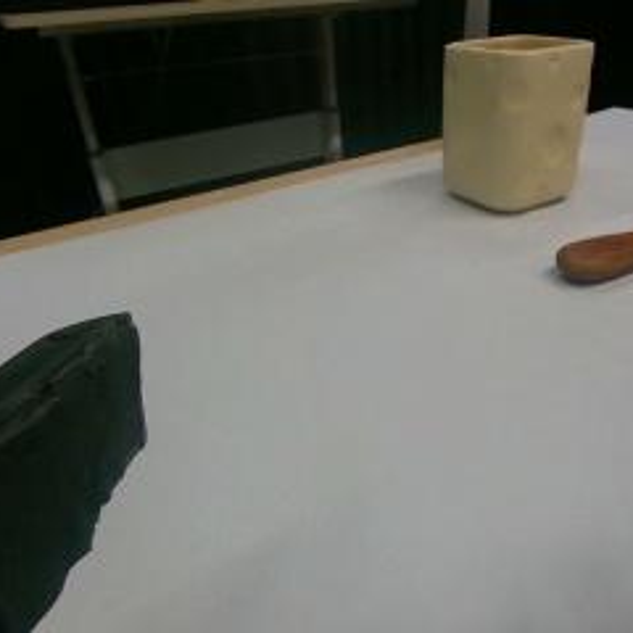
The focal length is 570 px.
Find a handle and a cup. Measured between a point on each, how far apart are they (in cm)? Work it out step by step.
Handle: at (600, 257), depth ≈ 32.1 cm
Cup: at (515, 75), depth ≈ 36.6 cm
Difference across the image ≈ 12.7 cm
Depth difference = 36.6 − 32.1 = 4.5 cm
Distance = √(difference across the image² + depth difference²) = √(12.7² + 4.5²) = 13.5 cm
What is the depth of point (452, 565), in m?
0.17
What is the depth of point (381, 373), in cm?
26.1
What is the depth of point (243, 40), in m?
1.78
